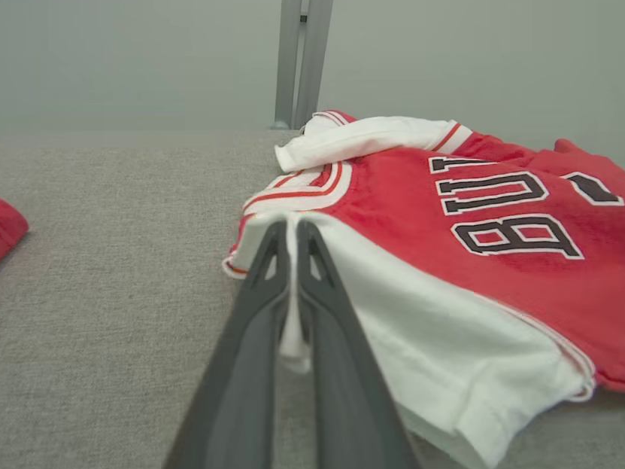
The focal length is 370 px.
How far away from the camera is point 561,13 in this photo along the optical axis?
25.74 inches

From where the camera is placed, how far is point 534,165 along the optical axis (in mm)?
278

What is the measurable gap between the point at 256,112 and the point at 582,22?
2.021 ft

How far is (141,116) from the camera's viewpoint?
24.13 inches

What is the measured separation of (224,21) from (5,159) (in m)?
0.404

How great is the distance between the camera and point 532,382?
0.135 metres

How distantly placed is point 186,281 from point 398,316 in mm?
123

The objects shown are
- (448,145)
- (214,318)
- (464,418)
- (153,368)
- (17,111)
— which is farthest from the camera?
(17,111)

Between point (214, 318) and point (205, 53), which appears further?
point (205, 53)

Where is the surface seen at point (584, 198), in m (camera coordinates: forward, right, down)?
(0.230, 0.163, -0.022)

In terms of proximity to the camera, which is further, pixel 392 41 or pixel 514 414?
pixel 392 41

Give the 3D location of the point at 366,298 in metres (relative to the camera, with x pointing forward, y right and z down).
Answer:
(0.119, 0.017, 0.020)

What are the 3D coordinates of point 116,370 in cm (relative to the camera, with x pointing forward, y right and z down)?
(15.8, -8.7, 6.0)

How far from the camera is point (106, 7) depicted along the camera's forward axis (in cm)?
49.7

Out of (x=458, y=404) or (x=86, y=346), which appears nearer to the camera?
(x=458, y=404)

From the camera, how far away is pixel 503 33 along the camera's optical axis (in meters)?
0.654

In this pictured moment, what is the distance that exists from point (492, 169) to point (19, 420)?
299 mm

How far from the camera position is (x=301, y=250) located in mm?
92

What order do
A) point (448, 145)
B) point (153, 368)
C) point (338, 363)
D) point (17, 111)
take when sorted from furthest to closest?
point (17, 111)
point (448, 145)
point (153, 368)
point (338, 363)

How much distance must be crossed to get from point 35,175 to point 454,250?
0.301 m

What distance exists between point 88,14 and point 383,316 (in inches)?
24.56

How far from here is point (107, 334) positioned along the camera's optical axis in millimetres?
169

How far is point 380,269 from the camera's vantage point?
4.55 inches
